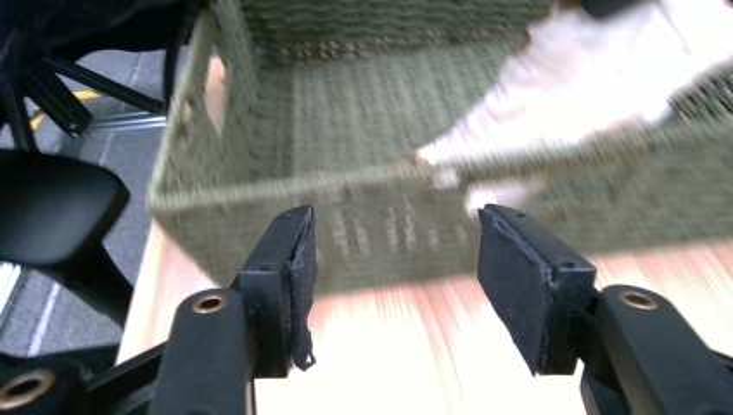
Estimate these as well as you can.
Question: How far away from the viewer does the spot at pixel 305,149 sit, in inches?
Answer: 12.9 in

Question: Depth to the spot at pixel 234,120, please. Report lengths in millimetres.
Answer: 288 mm

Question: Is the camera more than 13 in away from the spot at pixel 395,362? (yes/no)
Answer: no

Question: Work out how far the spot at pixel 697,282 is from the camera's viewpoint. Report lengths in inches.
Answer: 9.8 in

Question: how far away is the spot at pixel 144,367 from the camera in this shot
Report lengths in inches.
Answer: 2.6 in

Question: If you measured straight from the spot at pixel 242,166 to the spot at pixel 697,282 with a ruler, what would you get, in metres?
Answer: 0.333 m

